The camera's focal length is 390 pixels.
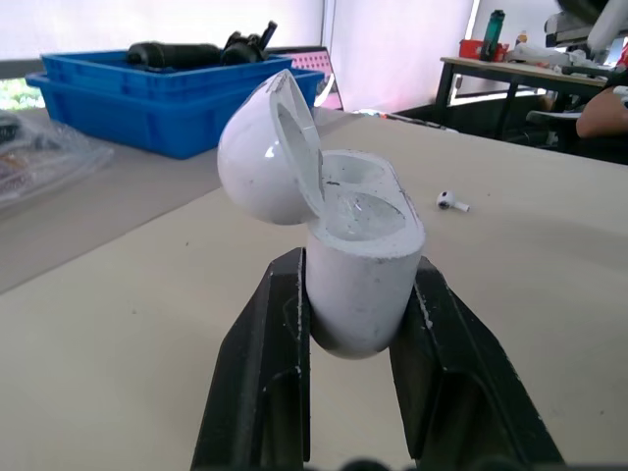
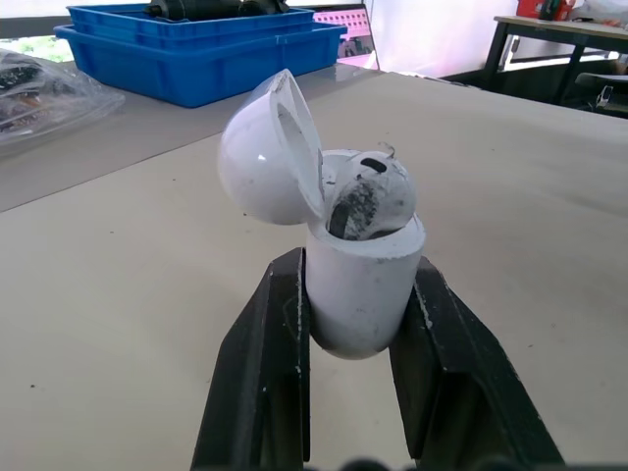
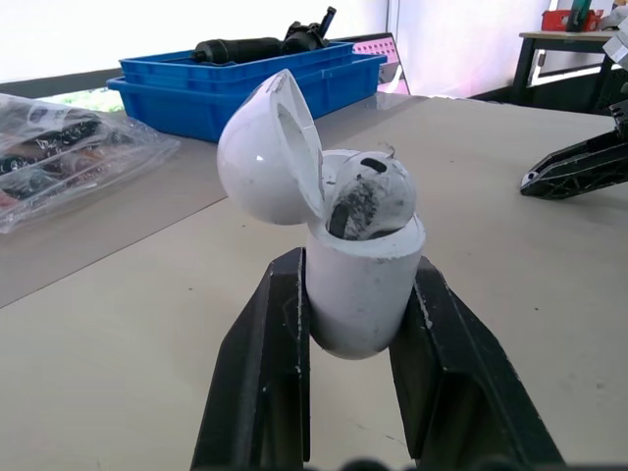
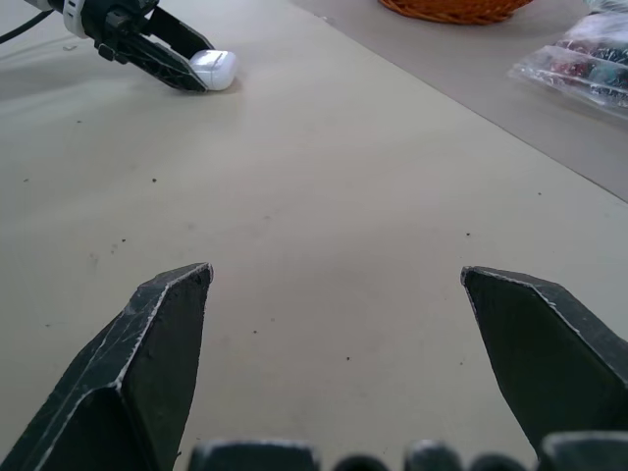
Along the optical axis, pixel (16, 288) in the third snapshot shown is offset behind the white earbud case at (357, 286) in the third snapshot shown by 0.148 metres.
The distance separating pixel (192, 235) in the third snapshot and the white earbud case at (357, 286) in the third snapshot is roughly 0.215 metres.
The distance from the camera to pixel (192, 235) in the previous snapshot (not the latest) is 0.259 metres.
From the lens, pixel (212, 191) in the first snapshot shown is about 0.347 metres away.
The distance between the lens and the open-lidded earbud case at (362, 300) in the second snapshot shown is 0.065 metres.
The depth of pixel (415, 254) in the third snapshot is 0.063 metres.
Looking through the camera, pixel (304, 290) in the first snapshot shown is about 0.074 metres away.
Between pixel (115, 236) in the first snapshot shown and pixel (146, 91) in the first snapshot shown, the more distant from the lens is pixel (146, 91) in the first snapshot shown.
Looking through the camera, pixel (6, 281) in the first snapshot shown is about 0.215 metres away.
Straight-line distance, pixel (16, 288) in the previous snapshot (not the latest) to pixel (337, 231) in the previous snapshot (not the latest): 0.228 metres.
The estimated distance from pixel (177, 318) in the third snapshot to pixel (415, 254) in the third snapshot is 0.156 metres.
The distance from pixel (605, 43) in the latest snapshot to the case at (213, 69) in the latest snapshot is 0.358 metres.
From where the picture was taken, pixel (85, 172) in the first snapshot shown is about 0.339 metres away.
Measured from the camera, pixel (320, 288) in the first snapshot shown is 0.068 metres away.
